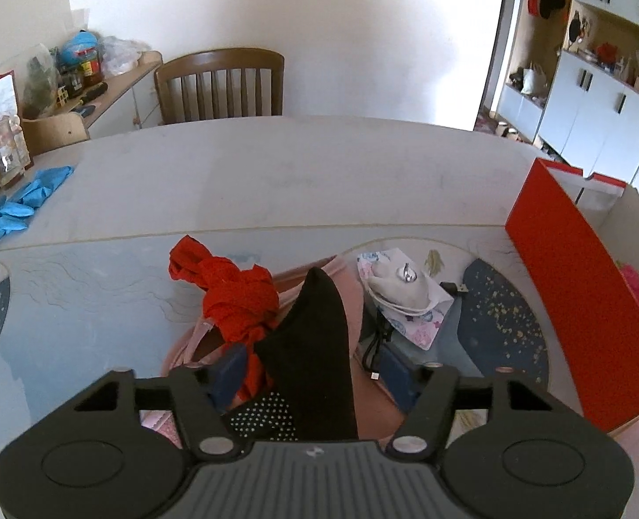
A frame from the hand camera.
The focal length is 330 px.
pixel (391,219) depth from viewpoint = 14.7 inches
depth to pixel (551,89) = 71.4 inches
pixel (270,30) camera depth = 36.9 inches
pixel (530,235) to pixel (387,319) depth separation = 2.0 inches
